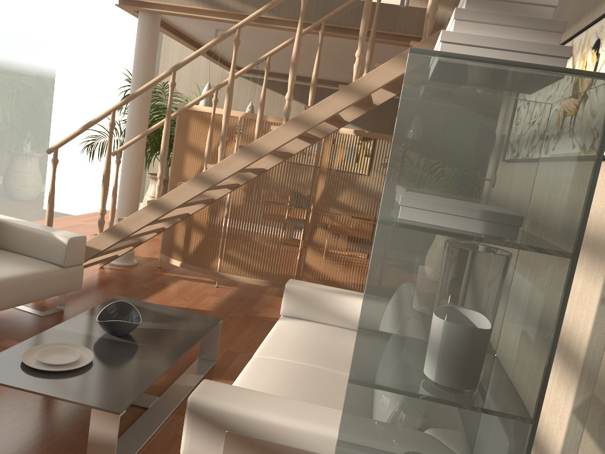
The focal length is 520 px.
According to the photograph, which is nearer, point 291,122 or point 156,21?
point 291,122

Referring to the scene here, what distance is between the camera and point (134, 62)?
4.93m

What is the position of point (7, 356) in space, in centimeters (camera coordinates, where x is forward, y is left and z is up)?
(229, 129, -57)

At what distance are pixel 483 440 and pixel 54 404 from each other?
7.28 feet

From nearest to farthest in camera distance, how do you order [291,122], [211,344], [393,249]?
1. [393,249]
2. [211,344]
3. [291,122]

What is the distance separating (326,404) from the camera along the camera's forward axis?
6.95 feet

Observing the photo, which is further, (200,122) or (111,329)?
(200,122)

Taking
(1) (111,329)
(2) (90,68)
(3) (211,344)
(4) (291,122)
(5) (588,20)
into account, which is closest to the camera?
(5) (588,20)

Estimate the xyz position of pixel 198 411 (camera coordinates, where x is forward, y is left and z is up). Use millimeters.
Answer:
(1639, 324, -576)

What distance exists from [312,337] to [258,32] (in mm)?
3549

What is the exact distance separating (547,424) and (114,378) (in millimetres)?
1692

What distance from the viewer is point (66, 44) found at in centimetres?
644

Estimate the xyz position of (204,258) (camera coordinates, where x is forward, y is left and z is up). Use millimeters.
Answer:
(4952, 930, -299)

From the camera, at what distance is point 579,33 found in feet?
6.45

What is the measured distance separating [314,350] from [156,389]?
898mm

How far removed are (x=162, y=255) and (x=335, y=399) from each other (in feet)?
11.3

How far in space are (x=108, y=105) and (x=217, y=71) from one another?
1.72m

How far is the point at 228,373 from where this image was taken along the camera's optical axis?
125 inches

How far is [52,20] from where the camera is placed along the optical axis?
6.11 meters

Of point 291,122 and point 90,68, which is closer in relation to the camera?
point 291,122

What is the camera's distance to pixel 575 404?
4.80 ft

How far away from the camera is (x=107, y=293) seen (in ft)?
14.0

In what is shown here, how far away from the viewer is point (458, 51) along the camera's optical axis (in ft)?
3.18
